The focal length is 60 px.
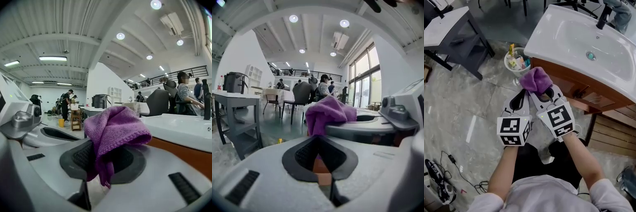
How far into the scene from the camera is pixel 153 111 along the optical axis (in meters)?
0.840

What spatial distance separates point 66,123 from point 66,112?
62.0 centimetres

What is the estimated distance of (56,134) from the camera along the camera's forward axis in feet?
0.324

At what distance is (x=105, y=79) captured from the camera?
3.769m

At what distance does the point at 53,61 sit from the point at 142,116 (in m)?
4.254

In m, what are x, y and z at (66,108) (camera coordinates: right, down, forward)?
(-2.032, 0.137, 2.876)

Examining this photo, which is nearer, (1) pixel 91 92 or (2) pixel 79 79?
(1) pixel 91 92

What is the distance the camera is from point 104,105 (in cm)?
126.8

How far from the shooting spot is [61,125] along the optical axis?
2.034m

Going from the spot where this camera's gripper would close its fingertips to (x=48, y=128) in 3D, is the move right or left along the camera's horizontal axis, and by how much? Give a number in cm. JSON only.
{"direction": "left", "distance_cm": 10.0}

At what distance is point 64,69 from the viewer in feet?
8.930

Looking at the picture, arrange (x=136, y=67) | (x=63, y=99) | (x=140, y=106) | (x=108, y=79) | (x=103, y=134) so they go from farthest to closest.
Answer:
(x=136, y=67) > (x=108, y=79) > (x=63, y=99) > (x=140, y=106) > (x=103, y=134)

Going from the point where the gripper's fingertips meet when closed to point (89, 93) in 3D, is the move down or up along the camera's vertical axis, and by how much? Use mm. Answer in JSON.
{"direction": "up", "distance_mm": 668}

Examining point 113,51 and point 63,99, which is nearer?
point 63,99

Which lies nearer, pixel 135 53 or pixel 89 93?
pixel 89 93

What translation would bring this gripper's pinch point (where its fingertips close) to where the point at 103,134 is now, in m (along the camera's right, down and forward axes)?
(0.007, -0.013, -0.021)

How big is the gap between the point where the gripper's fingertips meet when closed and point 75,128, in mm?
2182

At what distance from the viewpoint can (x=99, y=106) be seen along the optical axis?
2.592 meters

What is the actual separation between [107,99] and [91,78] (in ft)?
4.698

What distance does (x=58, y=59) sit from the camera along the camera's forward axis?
173.5 cm

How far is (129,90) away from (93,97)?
3521mm

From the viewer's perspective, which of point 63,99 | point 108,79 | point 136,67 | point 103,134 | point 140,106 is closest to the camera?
point 103,134

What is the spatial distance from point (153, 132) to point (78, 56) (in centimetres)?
327.5

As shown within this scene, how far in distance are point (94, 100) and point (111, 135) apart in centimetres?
283.8

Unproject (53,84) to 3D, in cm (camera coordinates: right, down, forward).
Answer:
(-457.0, -192.8, 431.6)

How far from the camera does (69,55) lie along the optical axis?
195.0 centimetres

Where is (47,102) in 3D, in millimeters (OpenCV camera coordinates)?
(-4976, -349, 4102)
